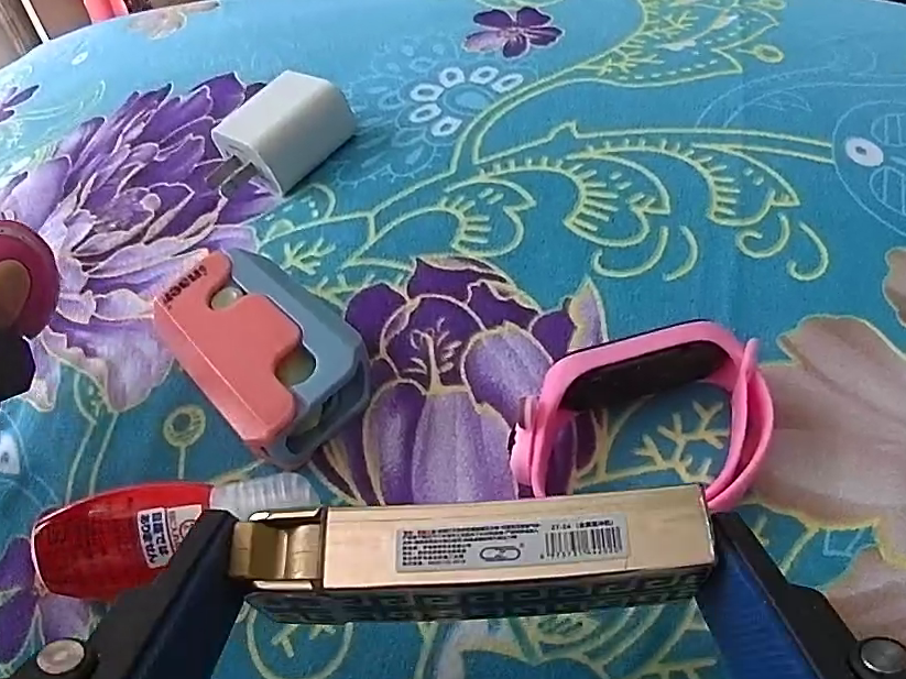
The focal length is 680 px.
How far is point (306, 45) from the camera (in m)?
0.31
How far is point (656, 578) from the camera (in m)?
0.10
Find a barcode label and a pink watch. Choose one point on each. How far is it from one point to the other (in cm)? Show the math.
Barcode label: at (556, 539), depth ≈ 10.2 cm
Pink watch: at (606, 375), depth ≈ 15.4 cm
Gap in the image plane ≈ 3.0 cm
Depth gap = 15.4 − 10.2 = 5.2 cm
Total distance = √(gap in the image plane² + depth gap²) = √(3.0² + 5.2²) = 6.0 cm
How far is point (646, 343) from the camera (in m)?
0.15
